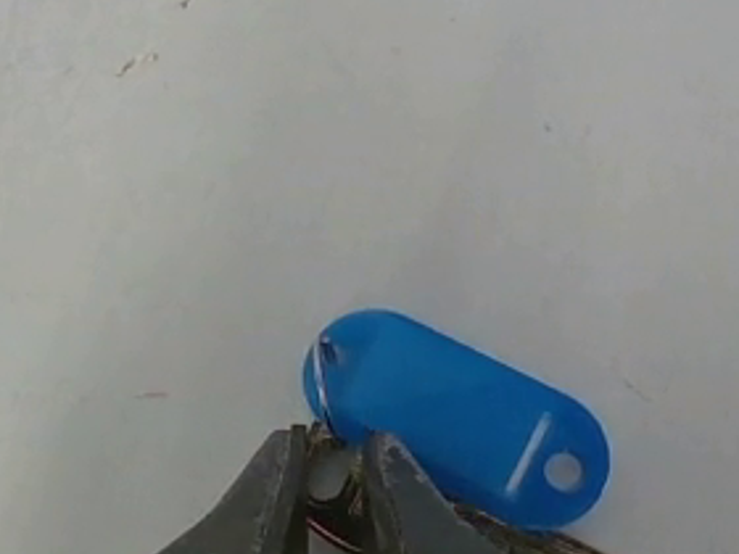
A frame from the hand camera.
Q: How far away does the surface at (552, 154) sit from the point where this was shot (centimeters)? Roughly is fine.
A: 17 cm
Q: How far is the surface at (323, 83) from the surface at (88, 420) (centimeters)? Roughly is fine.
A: 7 cm
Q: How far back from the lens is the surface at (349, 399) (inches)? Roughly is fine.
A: 6 in
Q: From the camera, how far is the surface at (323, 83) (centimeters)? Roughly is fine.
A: 18 cm
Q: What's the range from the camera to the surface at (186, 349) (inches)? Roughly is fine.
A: 7 in
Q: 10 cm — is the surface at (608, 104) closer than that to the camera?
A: no
